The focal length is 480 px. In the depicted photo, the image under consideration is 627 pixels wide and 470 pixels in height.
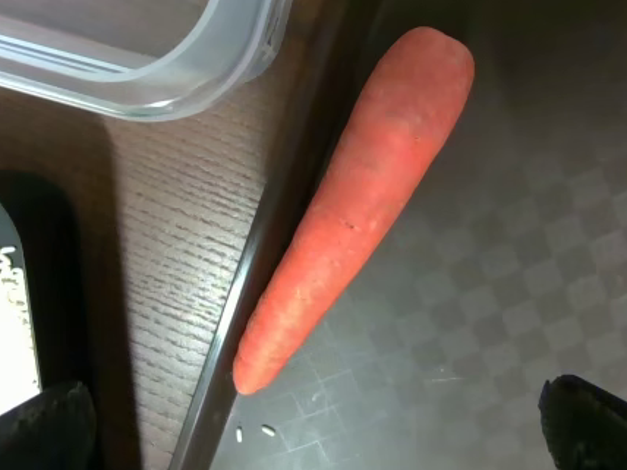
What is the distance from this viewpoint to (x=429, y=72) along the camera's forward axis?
13.4 cm

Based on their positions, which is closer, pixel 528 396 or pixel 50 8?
pixel 50 8

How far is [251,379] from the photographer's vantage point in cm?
17.4

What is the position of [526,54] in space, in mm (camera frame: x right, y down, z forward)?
(71, -60, 157)

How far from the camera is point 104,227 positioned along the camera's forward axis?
0.601 ft

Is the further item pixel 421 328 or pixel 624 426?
pixel 421 328

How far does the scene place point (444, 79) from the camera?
0.440 ft

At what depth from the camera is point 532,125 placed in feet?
0.533

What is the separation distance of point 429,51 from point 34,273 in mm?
137

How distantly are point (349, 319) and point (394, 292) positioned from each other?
2.1 centimetres

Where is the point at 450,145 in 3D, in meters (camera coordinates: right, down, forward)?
(0.048, -0.031, 0.167)

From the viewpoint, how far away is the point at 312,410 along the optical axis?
7.72 inches

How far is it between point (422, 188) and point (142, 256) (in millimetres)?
109

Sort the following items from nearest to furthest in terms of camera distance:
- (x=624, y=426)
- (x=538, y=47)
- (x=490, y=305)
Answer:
(x=624, y=426)
(x=538, y=47)
(x=490, y=305)

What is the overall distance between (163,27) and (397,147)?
93 millimetres

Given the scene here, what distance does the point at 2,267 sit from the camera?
18.3 cm

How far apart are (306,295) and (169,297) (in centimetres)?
6.3

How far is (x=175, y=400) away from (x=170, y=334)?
30mm

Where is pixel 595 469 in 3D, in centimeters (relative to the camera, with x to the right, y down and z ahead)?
(4.6, 3.9, 7.7)

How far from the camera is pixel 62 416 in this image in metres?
0.083

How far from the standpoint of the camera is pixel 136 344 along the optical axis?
195 millimetres

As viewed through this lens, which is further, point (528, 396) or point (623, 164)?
point (528, 396)

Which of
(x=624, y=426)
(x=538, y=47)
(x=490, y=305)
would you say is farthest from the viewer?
(x=490, y=305)
